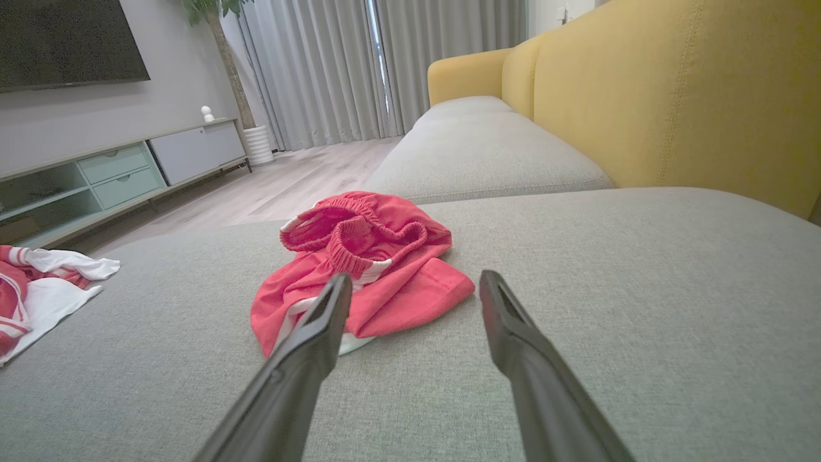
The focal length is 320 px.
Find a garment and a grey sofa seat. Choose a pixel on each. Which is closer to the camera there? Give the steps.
Garment: at (366, 236), depth ≈ 27.8 cm
Grey sofa seat: at (662, 281), depth ≈ 24.9 cm
Depths: 24.9 < 27.8
Answer: grey sofa seat
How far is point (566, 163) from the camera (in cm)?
66.5
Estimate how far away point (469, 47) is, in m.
3.208
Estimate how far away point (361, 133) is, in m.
3.764
